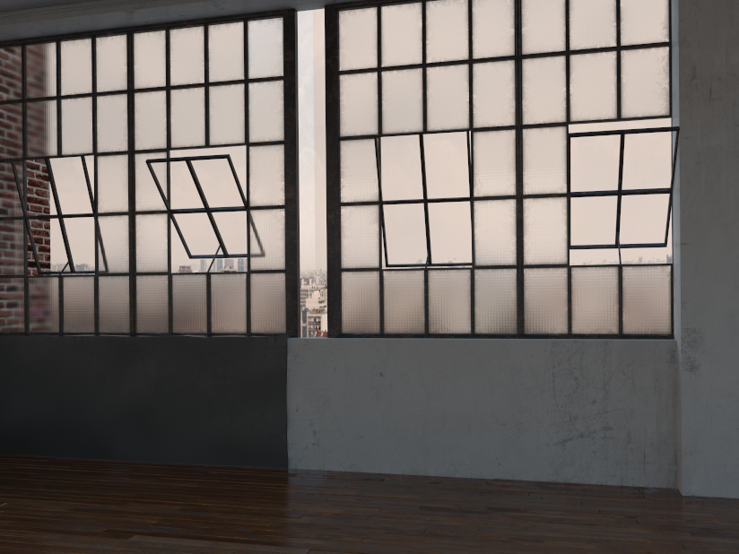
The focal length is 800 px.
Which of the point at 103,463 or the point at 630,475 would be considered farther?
the point at 103,463

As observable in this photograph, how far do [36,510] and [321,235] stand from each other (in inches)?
1168

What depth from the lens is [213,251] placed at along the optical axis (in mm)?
5991

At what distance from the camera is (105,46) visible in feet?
19.5

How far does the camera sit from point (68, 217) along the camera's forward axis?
5967mm

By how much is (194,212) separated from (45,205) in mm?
1230

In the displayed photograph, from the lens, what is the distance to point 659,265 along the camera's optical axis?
4.96 meters

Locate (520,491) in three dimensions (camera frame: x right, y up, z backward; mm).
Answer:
(895, -1274, -4702)

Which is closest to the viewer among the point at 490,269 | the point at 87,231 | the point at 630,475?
the point at 630,475

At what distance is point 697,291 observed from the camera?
4612 mm

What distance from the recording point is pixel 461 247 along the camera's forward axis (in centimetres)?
538

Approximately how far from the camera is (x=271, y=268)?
558 centimetres

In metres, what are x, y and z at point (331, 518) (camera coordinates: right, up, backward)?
(-0.20, -1.27, -4.13)

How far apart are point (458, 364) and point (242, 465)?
166cm

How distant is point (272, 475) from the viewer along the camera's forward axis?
16.9ft

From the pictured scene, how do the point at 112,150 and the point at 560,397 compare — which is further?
the point at 112,150

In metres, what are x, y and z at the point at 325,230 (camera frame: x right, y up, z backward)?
(-1.89, 1.95, -33.77)

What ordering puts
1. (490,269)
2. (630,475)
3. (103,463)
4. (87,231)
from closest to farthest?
(630,475) < (490,269) < (103,463) < (87,231)

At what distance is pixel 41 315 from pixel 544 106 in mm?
3978

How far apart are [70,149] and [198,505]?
304cm

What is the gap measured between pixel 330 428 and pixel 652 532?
217cm

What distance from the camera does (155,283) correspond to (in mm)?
5791

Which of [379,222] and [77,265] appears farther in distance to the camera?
[77,265]
